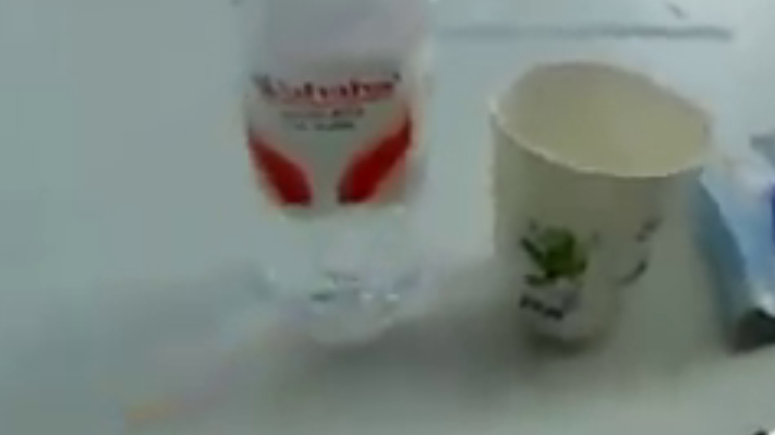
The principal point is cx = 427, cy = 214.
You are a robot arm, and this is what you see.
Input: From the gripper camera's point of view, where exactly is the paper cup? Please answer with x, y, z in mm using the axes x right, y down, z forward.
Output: (36, -7, 196)
